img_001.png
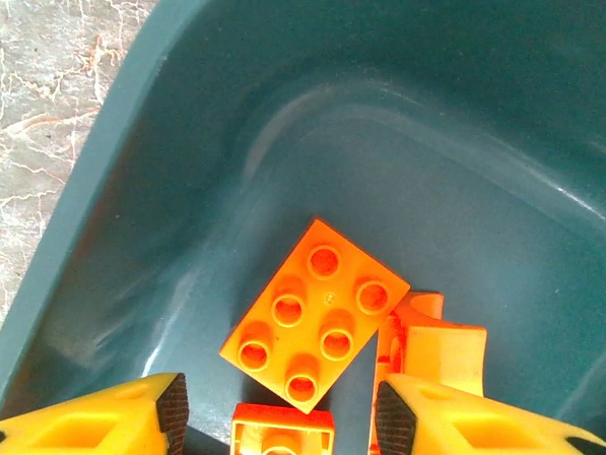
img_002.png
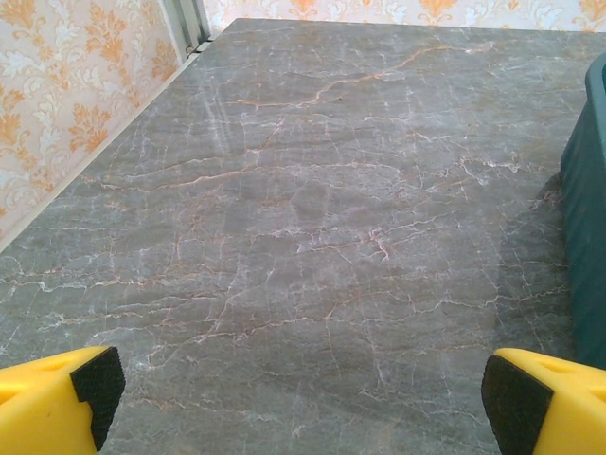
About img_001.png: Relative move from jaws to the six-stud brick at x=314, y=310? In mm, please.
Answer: Travel 9 mm to the right, 7 mm up and 23 mm forward.
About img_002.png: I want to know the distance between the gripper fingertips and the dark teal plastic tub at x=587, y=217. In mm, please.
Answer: The fingertips are 152 mm from the dark teal plastic tub at x=587, y=217.
